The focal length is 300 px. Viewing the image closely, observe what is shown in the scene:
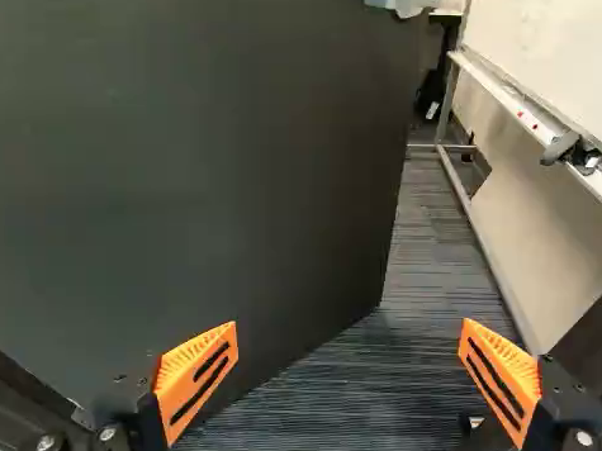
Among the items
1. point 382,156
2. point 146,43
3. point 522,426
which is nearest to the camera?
point 522,426

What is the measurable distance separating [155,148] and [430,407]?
1006 millimetres

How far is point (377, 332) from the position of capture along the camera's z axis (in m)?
1.112

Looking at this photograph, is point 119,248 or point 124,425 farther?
point 119,248

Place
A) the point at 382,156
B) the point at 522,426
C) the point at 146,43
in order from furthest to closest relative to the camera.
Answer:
the point at 382,156, the point at 146,43, the point at 522,426

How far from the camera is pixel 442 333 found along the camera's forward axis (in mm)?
1078

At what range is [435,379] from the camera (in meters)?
0.939

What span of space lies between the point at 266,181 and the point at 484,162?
4.857ft

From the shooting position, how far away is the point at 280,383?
39.06 inches

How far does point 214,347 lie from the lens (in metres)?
0.149

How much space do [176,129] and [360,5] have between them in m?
0.403

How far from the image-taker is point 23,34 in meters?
0.392

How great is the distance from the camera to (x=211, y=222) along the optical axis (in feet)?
2.070

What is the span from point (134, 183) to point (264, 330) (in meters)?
0.533

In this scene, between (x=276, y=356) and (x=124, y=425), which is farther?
(x=276, y=356)

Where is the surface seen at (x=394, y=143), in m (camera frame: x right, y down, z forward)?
(0.255, -0.218, 0.824)

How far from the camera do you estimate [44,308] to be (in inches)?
20.91

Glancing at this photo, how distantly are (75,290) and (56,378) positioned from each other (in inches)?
7.81

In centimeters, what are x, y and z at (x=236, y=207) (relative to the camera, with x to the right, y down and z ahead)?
(-12.8, -3.4, 64.5)

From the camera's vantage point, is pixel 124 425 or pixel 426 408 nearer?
pixel 124 425

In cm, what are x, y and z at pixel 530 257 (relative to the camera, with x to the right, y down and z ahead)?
(88.7, 12.2, 106.7)

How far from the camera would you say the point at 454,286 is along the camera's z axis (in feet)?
4.111

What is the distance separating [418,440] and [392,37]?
1.051m
